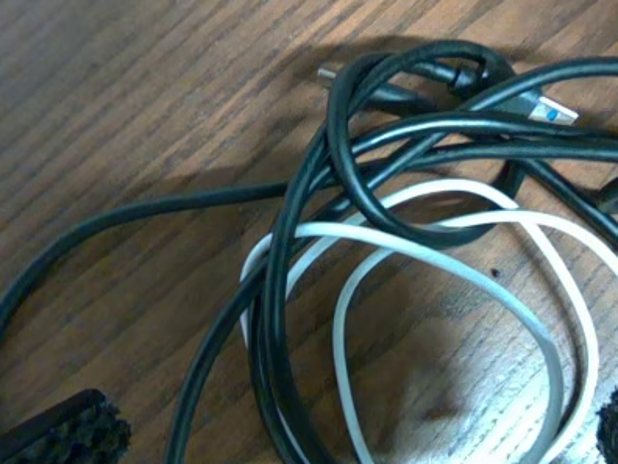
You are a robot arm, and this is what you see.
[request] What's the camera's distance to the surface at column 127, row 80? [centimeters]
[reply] 14.9 centimeters.
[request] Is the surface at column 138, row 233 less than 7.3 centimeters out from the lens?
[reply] No.
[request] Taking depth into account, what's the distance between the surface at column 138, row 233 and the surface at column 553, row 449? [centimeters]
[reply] 12.8 centimeters.
